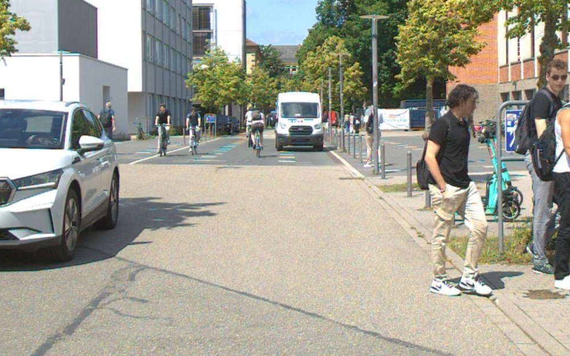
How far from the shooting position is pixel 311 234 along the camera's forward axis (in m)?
12.3

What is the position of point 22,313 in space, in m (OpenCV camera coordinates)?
(-2.01, 0.99, 7.37)

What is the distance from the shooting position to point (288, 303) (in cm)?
784

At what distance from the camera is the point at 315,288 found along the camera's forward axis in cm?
841

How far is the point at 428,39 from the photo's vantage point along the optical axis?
18.5 metres

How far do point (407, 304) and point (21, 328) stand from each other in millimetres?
2979

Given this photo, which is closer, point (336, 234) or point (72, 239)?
point (72, 239)

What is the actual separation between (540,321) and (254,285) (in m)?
2.64

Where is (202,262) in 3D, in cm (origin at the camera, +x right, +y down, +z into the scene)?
(-86, 84, 992)

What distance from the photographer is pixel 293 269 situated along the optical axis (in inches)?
371

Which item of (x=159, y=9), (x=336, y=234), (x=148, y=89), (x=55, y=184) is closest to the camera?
(x=55, y=184)

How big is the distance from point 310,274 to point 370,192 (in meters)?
9.59

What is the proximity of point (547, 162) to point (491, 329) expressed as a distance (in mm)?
1905

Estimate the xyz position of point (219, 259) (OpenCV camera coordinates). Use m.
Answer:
(-0.69, 0.83, 10.14)

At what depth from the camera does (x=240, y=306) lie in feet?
24.9

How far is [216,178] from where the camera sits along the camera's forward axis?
2230 cm

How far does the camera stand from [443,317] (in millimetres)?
7302

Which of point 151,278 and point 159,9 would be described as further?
point 159,9

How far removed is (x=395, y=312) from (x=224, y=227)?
5.63 m

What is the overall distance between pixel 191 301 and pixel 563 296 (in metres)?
3.14

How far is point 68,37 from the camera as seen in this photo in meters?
53.5

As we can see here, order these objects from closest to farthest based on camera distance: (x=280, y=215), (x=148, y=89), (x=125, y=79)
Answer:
1. (x=280, y=215)
2. (x=125, y=79)
3. (x=148, y=89)

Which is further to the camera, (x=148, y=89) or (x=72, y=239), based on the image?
(x=148, y=89)
